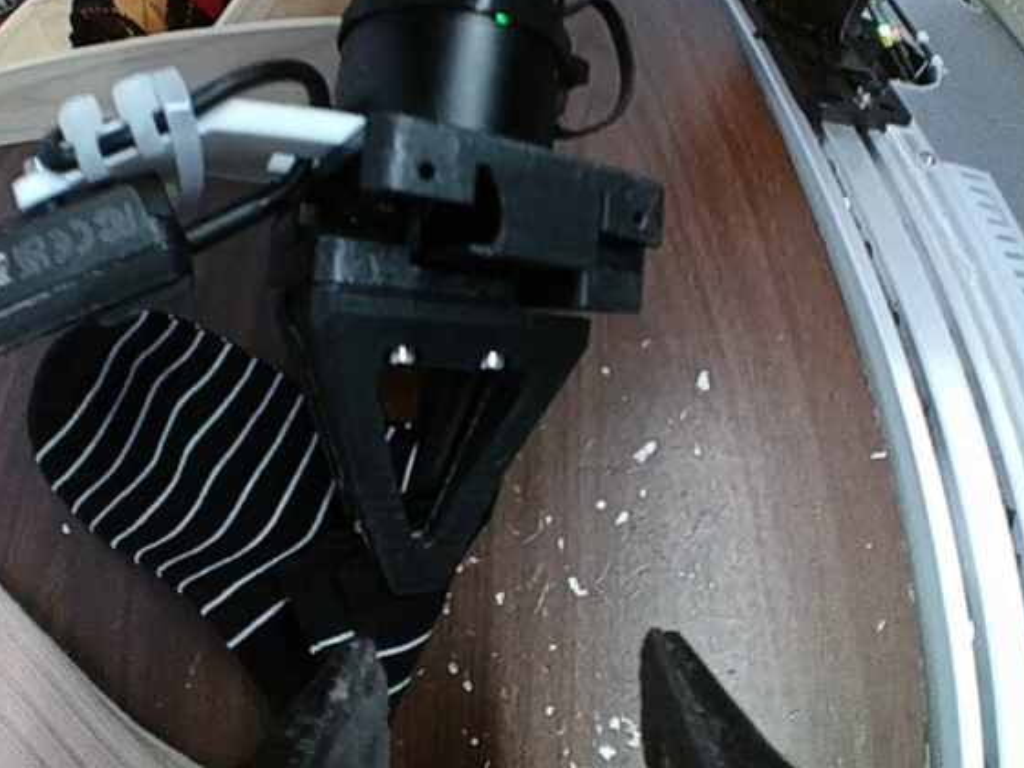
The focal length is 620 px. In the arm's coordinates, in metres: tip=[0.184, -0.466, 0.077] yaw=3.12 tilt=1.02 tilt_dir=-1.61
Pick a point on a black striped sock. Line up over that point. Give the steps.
Black striped sock: at (174, 443)
Spot straight below the gripper: (510, 678)
Offset right in the image ≈ -0.103 m
Offset up in the image ≈ 0.060 m
Image right, in the arm's axes = (cos(yaw), sin(yaw)) = (cos(3.12), sin(3.12)) = (-1.000, 0.022)
Image up, in the arm's axes = (-sin(yaw), cos(yaw)) = (-0.022, -1.000)
Move = offset right × image right + offset up × image up = -0.103 × (-1.000, 0.022) + 0.060 × (-0.022, -1.000) = (0.102, -0.062) m
Target = tip + move = (0.184, -0.466) + (0.102, -0.062) = (0.286, -0.528) m
Distance to move = √(0.102² + (-0.062)²) = 0.119 m
Lined up before the move (within 0.02 m)? 0.119 ≥ 0.02, so no
